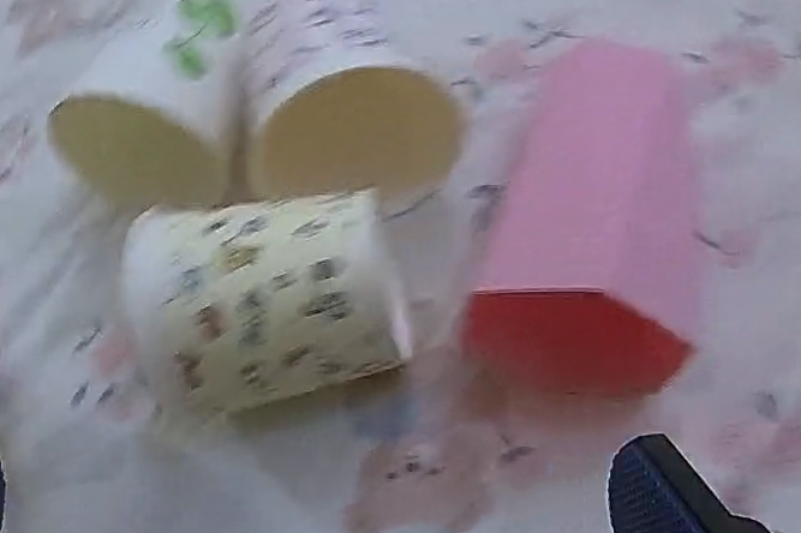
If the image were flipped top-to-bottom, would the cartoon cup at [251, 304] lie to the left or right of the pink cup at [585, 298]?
Left.

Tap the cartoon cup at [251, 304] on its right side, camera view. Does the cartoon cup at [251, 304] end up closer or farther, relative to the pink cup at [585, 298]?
Farther.

